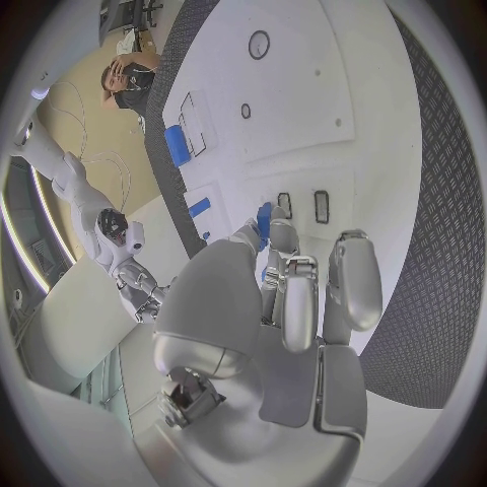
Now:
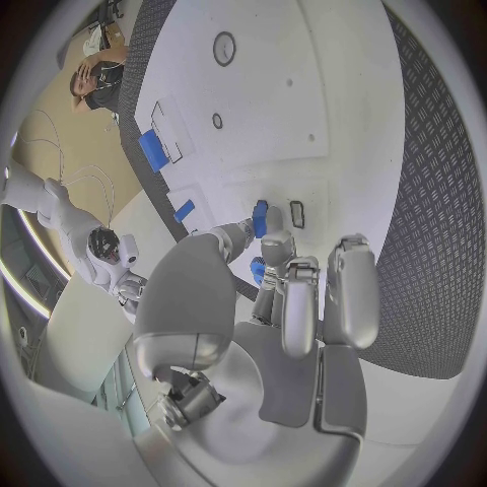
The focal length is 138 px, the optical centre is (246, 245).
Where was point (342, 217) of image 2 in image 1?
[367, 210]
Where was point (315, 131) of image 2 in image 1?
[341, 115]
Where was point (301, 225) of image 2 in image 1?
[325, 219]
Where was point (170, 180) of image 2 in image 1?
[189, 177]
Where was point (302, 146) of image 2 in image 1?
[329, 131]
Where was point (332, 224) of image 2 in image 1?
[356, 219]
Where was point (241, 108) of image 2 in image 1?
[271, 96]
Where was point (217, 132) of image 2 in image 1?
[244, 122]
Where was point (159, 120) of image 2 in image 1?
[188, 111]
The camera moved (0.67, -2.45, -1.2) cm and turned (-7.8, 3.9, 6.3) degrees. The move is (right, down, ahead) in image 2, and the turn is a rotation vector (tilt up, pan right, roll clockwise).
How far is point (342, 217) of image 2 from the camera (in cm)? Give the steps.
Same point in image 1: (367, 210)
Lens distortion: too large to triangulate
Depth ≈ 9.4 cm
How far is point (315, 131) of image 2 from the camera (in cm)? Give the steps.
Same point in image 1: (341, 115)
Lens distortion: too large to triangulate
Depth ≈ 6.7 cm
